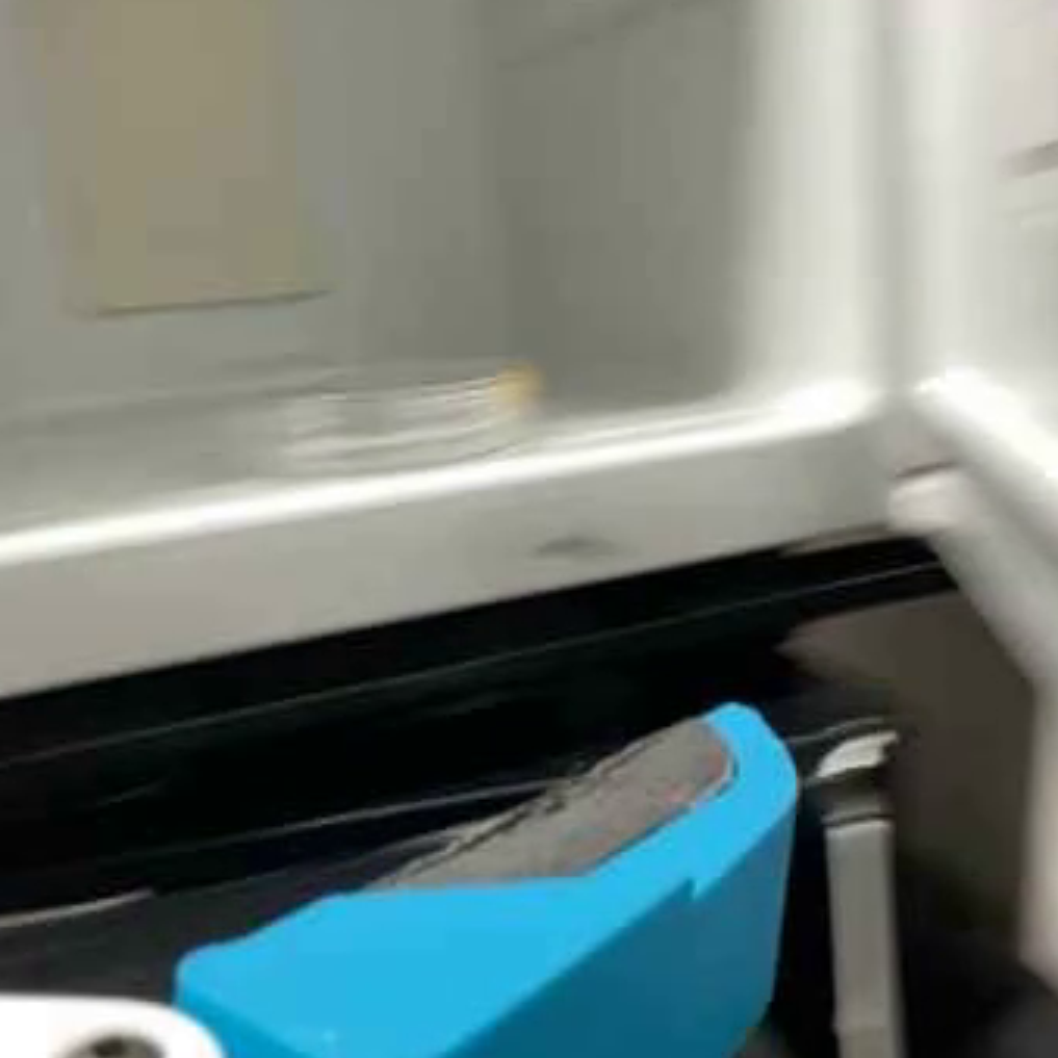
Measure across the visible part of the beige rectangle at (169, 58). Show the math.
Physical size: about 9.2 cm
Endpoints: (38, 80), (272, 42)
Apparent size = sqrt((272 - 38)^2 + (80 - 42)^2) = 237 px
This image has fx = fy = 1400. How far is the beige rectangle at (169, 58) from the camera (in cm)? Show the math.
Distance = focal length * physical size / apparent size = 1400 * 9.2 / 237 = 54.3 cm
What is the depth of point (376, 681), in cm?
34.2
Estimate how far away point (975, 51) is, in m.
0.339
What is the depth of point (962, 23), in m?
0.345
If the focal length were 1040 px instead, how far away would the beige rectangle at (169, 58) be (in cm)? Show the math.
Distance = focal length * physical size / apparent size = 1040 * 9.2 / 237 = 40.4 cm
